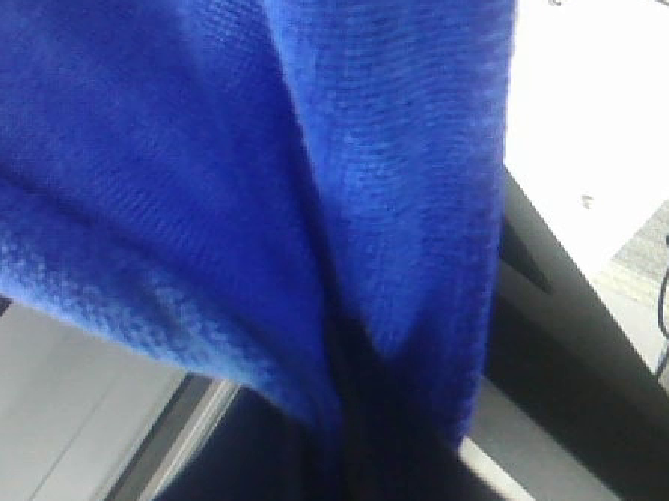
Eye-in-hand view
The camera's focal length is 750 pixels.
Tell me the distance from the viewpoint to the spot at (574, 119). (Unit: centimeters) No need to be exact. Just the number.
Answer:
41
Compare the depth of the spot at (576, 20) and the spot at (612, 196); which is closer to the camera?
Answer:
spot at (576, 20)
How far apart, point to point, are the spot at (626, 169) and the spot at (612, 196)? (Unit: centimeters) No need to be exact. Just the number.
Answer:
3
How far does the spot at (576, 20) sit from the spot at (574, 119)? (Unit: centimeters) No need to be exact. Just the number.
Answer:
7
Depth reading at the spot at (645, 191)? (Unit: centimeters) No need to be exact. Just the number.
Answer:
44
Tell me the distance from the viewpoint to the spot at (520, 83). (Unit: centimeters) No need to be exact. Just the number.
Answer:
41
